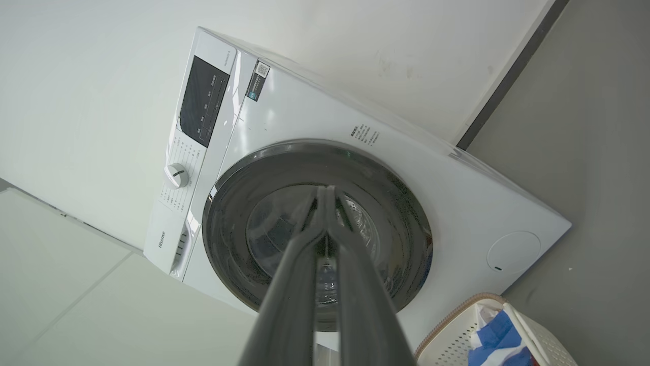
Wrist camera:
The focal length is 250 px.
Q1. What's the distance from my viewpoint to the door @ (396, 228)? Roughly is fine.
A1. 49 centimeters.

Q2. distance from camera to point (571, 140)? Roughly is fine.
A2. 61 centimeters.

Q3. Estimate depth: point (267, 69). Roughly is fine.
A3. 43 centimeters.

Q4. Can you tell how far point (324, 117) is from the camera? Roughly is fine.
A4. 45 centimeters.

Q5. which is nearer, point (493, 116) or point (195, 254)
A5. Point (195, 254).

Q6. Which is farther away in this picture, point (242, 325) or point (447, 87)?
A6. Point (242, 325).

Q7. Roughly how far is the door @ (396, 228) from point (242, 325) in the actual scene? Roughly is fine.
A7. 120 centimeters.

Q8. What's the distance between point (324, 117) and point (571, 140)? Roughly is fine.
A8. 64 centimeters.

